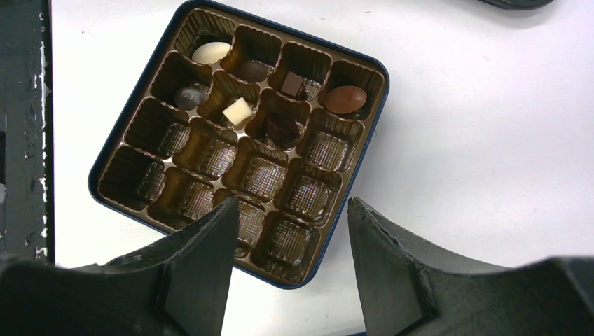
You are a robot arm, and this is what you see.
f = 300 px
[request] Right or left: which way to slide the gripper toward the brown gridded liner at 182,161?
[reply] Left
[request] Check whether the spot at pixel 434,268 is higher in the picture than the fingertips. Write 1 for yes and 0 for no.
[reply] 0
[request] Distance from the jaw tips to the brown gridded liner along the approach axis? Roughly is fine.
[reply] 8 centimetres
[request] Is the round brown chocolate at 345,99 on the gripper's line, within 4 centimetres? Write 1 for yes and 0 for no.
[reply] 0
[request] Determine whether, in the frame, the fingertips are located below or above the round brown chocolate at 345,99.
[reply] Below
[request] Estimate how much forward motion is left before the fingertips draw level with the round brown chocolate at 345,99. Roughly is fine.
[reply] 13 centimetres
